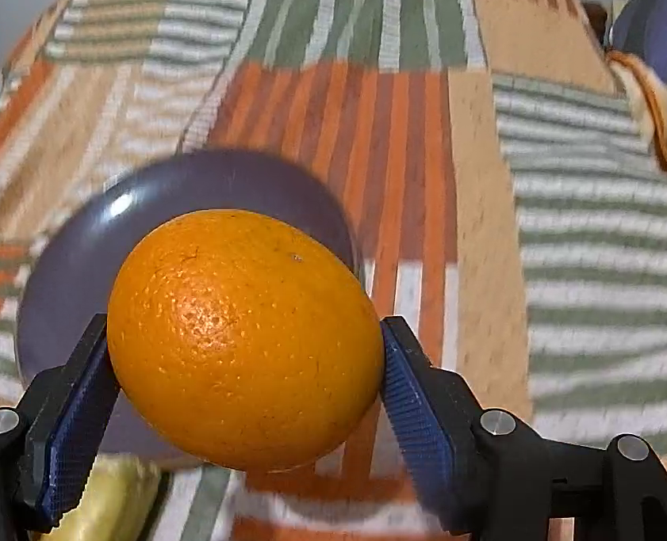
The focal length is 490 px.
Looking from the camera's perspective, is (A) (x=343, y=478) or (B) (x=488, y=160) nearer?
(A) (x=343, y=478)

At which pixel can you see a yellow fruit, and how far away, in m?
(92, 537), 0.154 m

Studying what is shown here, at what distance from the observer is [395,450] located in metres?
0.190

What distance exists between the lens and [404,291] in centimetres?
24.0

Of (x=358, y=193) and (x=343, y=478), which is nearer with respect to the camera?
(x=343, y=478)

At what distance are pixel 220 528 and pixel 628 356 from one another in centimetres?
19.5

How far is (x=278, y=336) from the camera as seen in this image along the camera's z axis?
87 millimetres

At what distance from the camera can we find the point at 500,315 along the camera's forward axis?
0.225m

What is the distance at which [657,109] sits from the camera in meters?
0.336

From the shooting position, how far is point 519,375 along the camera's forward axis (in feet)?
0.675

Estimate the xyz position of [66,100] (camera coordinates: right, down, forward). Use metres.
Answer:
(-0.234, -0.148, 0.368)

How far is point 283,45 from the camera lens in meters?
0.371

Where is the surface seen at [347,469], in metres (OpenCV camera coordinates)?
(0.008, 0.081, 0.189)

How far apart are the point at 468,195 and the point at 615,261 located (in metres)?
0.093

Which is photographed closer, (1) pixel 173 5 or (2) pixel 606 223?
(2) pixel 606 223

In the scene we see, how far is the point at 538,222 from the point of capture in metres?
0.255

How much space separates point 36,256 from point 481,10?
41.2cm

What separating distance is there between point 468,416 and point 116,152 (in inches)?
13.31
